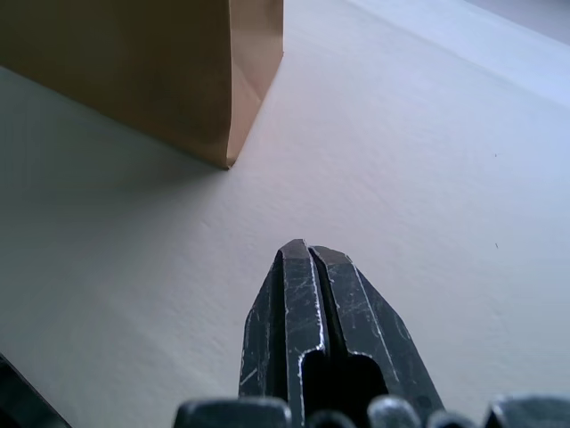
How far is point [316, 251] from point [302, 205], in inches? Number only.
4.0
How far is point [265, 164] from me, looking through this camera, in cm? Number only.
19.3
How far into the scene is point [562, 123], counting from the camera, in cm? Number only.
21.4
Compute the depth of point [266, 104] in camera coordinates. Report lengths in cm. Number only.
21.4
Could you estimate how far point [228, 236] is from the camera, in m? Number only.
0.173
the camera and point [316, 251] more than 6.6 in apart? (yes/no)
no
